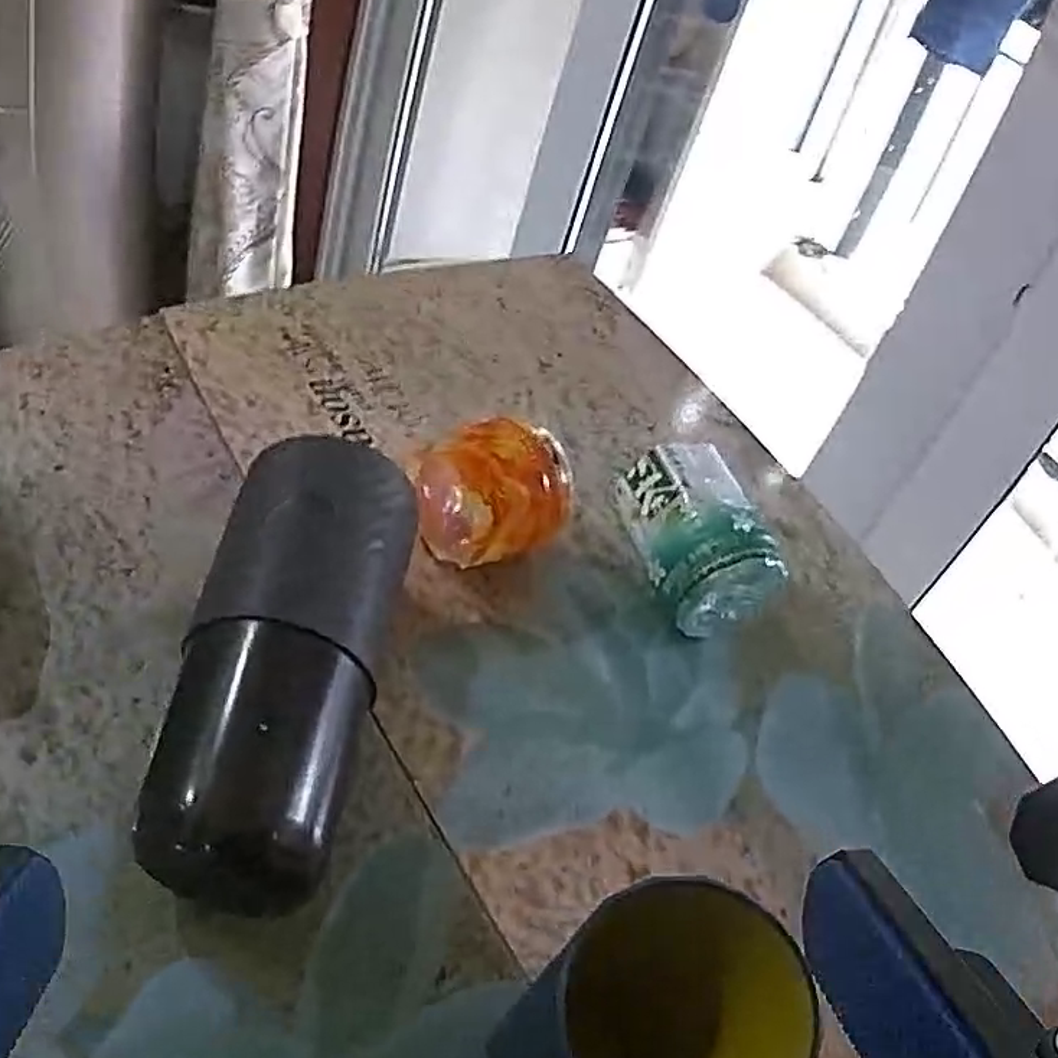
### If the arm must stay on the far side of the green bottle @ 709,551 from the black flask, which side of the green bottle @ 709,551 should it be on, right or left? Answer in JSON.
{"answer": "right"}

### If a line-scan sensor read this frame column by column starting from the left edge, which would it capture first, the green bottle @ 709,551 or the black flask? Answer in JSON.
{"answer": "the black flask"}

